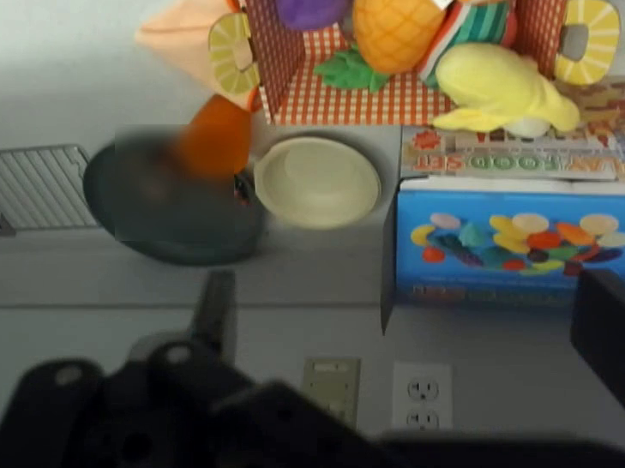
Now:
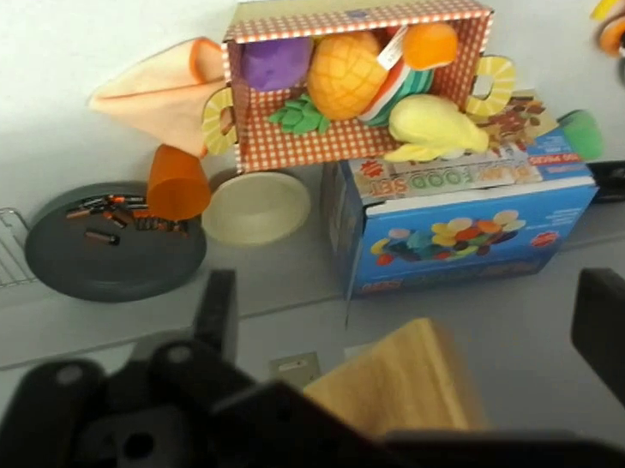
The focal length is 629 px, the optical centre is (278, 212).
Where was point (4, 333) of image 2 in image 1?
[74, 276]
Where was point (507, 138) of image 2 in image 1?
[624, 126]
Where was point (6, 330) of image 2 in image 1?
[77, 273]
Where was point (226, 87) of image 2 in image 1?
[241, 11]
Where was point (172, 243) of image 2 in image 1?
[229, 211]
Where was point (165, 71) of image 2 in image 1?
[206, 5]
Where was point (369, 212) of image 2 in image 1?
[404, 185]
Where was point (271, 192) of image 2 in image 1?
[337, 167]
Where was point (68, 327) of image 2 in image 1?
[129, 281]
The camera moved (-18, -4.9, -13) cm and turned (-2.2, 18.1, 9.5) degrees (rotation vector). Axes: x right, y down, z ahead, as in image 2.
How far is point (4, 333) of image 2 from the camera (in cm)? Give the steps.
Match in image 1: (74, 276)
Lens distortion: small
With the camera's turn undone = (74, 276) rotated by (2.2, -18.1, -9.5) degrees = (-163, 317)
Disparity in x = -163 - 4 = -167 px
Pixels from centre = -163 - 278 = -441 px
Depth = (focal length * move right - pixels from centre * move ahead) / disparity = (629 * (-18) - (-441) * (-13)) / (-167) = (-11322 - 5733) / (-167) = -17055 / (-167) = 102.1 cm
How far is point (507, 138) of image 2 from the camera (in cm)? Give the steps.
Match in image 1: (624, 126)
Lens distortion: small
With the camera's turn undone = (624, 126) rotated by (2.2, -18.1, -9.5) degrees = (381, 77)
Disparity in x = 381 - 507 = -126 px
Pixels from centre = 381 - 278 = 103 px
Depth = (focal length * move right - pixels from centre * move ahead) / disparity = (629 * (-18) - 103 * (-13)) / (-126) = (-11322 - (-1339)) / (-126) = -9983 / (-126) = 79.2 cm
